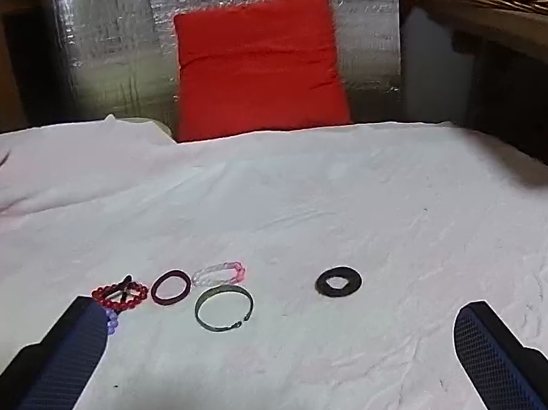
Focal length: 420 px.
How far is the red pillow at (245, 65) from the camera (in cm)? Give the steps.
Physical span ≈ 39.0 cm
Edges: (179, 72), (336, 56)
Span in pixels = √((336 - 179)² + (72 - 56)²) = 158 px
Depth = focal length · physical span / span in pixels = 420 · 39.0 / 158 = 103.7 cm
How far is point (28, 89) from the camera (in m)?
1.010
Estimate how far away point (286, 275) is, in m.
0.463
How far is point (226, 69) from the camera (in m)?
0.974
